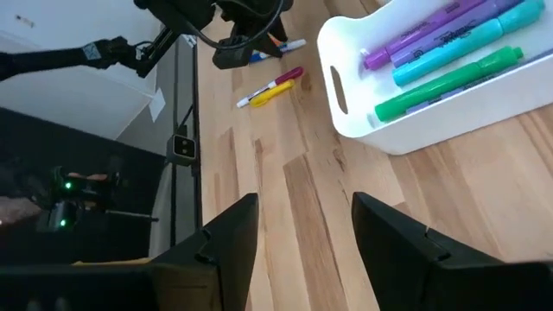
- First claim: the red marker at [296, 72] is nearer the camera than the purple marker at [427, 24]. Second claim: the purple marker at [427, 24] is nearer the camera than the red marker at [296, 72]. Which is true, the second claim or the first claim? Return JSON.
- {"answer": "the second claim"}
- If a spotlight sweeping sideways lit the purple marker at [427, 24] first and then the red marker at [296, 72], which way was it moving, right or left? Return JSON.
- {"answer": "left"}
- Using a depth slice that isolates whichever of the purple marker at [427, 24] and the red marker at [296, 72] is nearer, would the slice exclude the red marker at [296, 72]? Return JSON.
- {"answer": "yes"}
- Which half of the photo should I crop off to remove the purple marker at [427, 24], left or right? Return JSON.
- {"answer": "right"}
